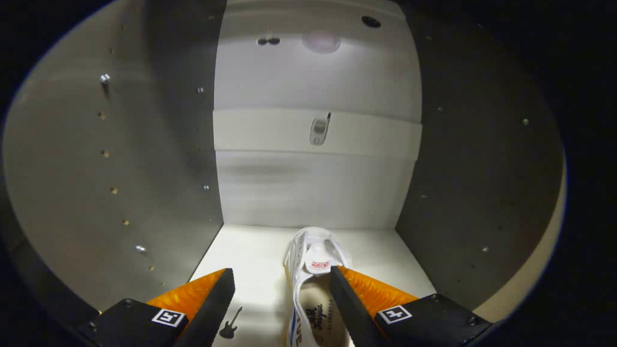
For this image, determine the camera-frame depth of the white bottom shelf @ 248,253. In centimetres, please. about 28.0cm
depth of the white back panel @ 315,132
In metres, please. about 0.300m
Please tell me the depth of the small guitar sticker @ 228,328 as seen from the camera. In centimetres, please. about 14.1cm
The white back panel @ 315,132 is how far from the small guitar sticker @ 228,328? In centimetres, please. about 33.0cm
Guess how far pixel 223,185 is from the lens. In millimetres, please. about 322mm
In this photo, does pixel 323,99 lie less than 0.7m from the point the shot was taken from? yes
